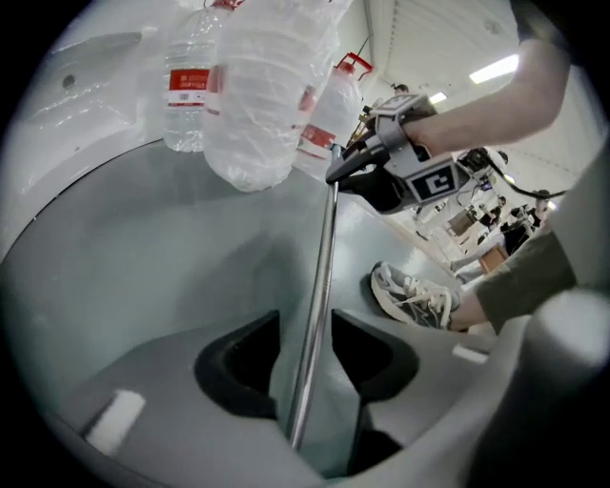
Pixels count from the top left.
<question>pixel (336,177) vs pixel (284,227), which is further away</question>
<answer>pixel (284,227)</answer>
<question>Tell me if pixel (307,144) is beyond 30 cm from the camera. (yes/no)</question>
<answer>yes</answer>
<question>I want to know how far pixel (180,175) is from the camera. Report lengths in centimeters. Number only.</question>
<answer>27.4</answer>
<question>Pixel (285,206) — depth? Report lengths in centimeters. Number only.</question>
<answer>33.0</answer>
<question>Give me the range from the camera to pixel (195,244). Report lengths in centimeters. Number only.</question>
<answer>20.4</answer>
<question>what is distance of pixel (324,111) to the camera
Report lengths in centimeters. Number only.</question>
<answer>37.7</answer>
